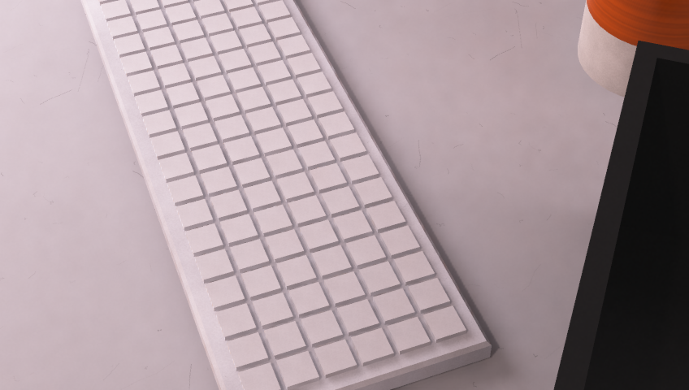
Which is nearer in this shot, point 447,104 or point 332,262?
point 332,262

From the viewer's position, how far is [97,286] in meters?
0.59

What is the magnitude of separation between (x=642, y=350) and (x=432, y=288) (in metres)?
0.11

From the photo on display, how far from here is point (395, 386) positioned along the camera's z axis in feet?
1.78

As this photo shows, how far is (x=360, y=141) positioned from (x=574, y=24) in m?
0.19

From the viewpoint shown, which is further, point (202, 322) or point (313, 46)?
point (313, 46)

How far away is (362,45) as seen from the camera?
28.51 inches

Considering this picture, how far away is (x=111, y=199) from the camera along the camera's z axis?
63.3 cm

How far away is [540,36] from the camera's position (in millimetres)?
729

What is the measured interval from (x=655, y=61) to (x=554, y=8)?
231 mm

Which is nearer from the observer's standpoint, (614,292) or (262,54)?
(614,292)

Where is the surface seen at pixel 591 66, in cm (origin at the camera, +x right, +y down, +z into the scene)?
(15.2, -7.9, 69.6)

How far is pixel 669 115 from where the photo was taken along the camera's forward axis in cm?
55.0

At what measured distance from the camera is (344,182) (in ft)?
2.02

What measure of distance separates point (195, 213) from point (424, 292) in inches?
5.18

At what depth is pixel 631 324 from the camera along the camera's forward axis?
56.7 cm

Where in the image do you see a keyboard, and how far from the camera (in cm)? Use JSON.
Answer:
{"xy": [278, 201], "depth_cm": 60.8}

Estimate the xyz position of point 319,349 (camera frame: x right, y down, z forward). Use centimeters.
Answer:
(-1.2, 7.4, 54.1)
